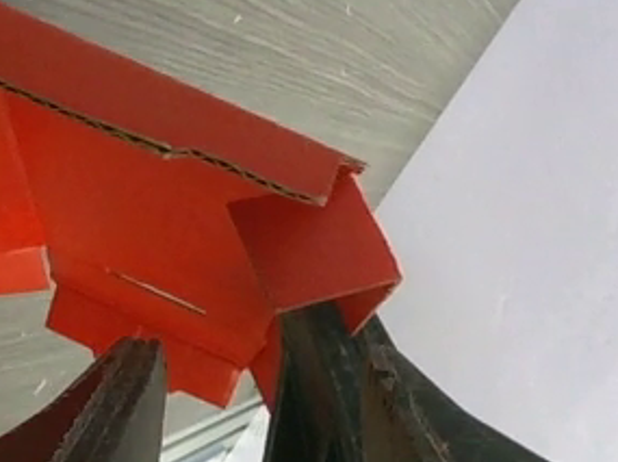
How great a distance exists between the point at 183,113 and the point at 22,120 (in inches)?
2.37

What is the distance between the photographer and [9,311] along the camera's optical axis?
33.1 centimetres

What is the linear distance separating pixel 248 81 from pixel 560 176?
0.39m

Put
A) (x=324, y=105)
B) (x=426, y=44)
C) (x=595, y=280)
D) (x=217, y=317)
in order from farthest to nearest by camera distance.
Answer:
1. (x=595, y=280)
2. (x=426, y=44)
3. (x=324, y=105)
4. (x=217, y=317)

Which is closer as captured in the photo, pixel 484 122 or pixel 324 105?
pixel 324 105

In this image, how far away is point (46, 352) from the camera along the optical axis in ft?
1.25

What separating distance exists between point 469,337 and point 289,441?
0.53 meters

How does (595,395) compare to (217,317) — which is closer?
(217,317)

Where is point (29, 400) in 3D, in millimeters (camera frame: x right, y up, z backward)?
(-132, -80, -396)

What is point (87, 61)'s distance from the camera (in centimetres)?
14.9

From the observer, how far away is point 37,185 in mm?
217

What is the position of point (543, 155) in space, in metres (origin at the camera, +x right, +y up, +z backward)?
(0.189, 0.061, -0.698)

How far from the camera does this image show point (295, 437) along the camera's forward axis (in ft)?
0.70

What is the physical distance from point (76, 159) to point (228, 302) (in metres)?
0.06

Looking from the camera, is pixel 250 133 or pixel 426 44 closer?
pixel 250 133

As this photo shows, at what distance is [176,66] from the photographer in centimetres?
32.1

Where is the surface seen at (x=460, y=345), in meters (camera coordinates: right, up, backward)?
(0.128, -0.098, -0.724)

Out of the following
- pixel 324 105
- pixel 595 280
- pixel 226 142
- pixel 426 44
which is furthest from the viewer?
pixel 595 280

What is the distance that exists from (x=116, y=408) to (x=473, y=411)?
2.135 ft

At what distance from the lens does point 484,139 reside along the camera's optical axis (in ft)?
2.33

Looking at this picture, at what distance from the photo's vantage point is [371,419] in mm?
125

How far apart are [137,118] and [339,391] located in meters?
0.07

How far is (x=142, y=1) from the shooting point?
28.0 centimetres
